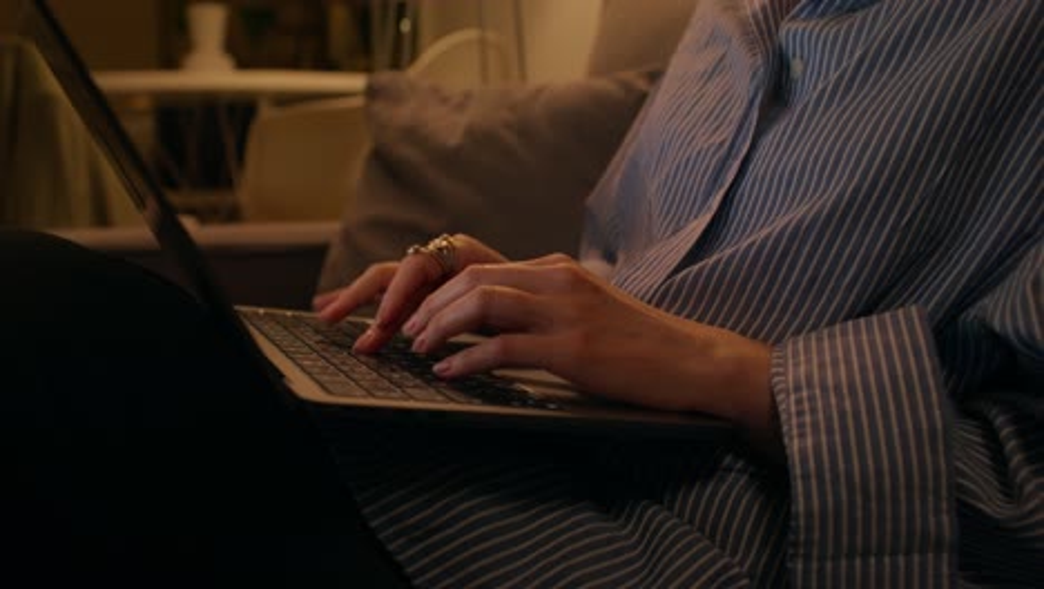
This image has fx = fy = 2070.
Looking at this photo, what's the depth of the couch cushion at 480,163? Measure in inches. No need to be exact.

The depth is 71 inches.

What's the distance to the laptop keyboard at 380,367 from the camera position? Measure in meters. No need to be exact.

That's 1.19 meters.

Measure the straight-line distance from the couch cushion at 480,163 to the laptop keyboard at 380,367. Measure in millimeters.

Around 646 millimeters.

